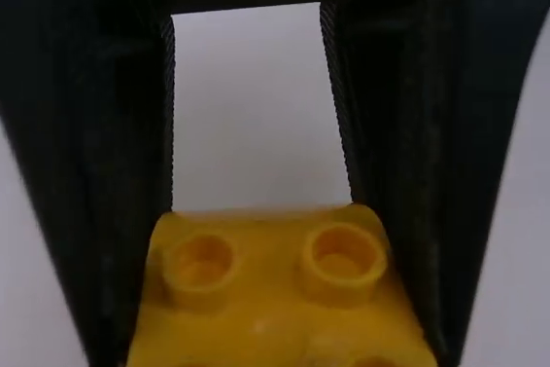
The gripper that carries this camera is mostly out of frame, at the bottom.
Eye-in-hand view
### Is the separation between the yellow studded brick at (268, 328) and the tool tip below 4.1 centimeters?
No.

